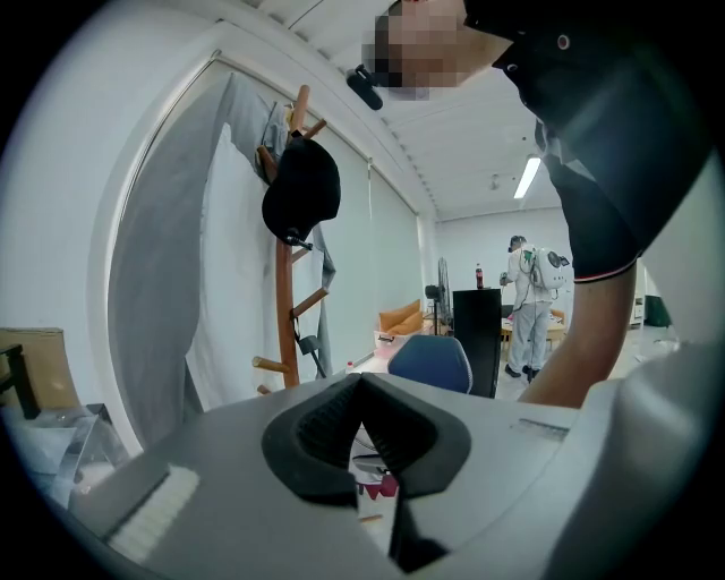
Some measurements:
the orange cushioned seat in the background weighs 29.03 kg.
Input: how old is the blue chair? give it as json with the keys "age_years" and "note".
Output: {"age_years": null, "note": "can't tell the chair's age from a photo"}
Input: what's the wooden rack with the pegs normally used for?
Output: it's normally used for hanging up things like coats, hats and bags.
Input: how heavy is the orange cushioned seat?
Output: 29.03 kg
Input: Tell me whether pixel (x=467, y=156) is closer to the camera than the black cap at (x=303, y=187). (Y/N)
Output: N
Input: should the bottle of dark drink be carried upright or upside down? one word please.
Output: upright
